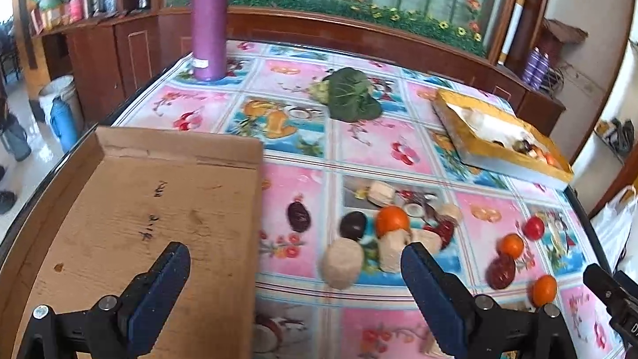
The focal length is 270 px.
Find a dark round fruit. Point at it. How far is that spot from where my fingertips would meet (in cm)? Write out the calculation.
Where the fingertips would meet: pixel (295, 237), depth ≈ 13.1 cm
Dark round fruit: pixel (298, 217), depth ≈ 23.2 cm
Forward = object depth - fingertip depth = 23.2 - 13.1 = 10.1 cm
Right of the fingertips ≈ 0.2 cm
Down from the fingertips ≈ 0.9 cm
Straight-line distance = √(forward² + right² + down²) = √(10.1² + 0.2² + 0.9²) = 10.1 cm
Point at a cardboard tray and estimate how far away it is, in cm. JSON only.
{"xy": [89, 235], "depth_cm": 19.1}
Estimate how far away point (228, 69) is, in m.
0.489
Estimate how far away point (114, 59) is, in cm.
112.3
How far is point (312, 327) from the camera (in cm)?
17.3
